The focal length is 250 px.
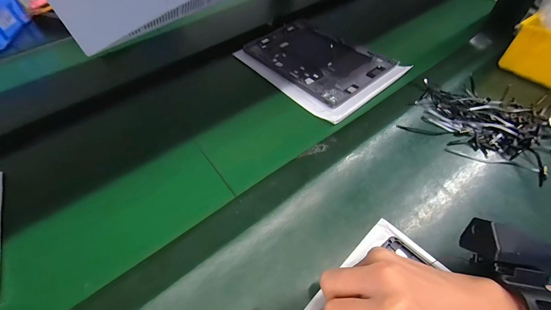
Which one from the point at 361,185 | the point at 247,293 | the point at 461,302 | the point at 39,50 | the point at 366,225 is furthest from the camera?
the point at 39,50

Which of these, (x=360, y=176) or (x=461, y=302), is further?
(x=360, y=176)

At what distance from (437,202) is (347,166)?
0.108 m

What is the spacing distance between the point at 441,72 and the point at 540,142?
16.1 cm

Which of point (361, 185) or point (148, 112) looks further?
point (148, 112)

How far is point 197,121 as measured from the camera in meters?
0.553

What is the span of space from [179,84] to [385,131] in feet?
1.407

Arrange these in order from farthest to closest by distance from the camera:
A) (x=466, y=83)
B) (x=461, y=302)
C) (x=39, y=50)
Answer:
(x=39, y=50) → (x=466, y=83) → (x=461, y=302)

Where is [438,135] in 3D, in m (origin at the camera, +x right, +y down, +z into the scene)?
(0.223, -0.027, 0.336)

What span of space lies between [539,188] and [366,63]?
0.294 meters

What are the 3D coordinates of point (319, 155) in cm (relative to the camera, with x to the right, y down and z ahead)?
(5.7, 0.0, 32.3)

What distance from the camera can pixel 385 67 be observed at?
0.436 metres

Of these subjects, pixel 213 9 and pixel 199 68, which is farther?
pixel 213 9

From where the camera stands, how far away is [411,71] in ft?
1.359

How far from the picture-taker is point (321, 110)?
0.385 metres

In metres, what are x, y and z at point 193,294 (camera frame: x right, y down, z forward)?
(-0.079, 0.135, 0.237)

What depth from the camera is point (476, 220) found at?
0.209 meters

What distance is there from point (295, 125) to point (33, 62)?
681 millimetres

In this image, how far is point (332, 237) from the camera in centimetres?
26.4

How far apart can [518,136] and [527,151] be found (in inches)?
0.85

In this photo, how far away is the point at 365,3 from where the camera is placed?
2.291 feet

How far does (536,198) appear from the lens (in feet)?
0.919

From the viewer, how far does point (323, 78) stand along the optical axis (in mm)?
431
